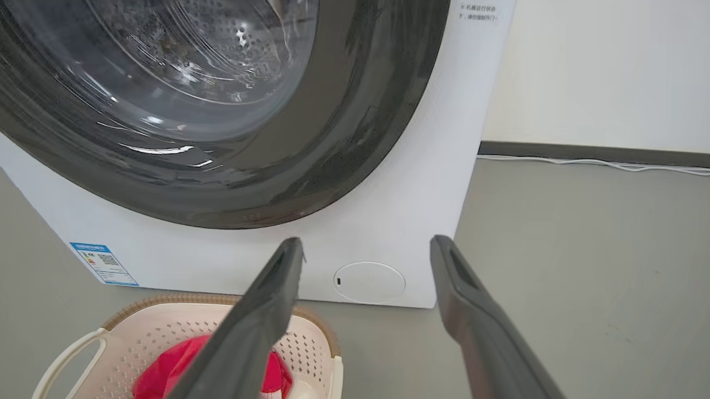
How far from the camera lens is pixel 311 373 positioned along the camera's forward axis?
420 millimetres

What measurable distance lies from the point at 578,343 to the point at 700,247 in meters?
0.381

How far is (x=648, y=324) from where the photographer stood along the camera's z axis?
468 millimetres

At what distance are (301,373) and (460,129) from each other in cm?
37.9

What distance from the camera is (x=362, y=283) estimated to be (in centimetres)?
48.5

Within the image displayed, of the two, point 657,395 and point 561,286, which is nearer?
point 657,395

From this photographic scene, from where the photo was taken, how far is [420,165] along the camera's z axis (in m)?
0.349

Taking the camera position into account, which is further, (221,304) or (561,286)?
(561,286)

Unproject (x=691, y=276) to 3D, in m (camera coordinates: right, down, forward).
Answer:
(0.613, 0.140, 0.524)

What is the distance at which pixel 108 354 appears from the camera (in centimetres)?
36.5

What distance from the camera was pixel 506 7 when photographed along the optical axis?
255mm

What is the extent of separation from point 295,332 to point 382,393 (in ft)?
0.548

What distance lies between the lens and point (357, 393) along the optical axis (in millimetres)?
436

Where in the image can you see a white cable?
(624, 166)

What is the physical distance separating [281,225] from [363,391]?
0.879 ft

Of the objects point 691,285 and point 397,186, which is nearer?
point 397,186

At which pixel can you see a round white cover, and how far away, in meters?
(368,281), 0.482 meters

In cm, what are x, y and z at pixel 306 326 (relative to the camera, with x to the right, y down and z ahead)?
(-5.9, 15.7, 38.0)

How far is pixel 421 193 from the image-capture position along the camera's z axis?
37.2 centimetres
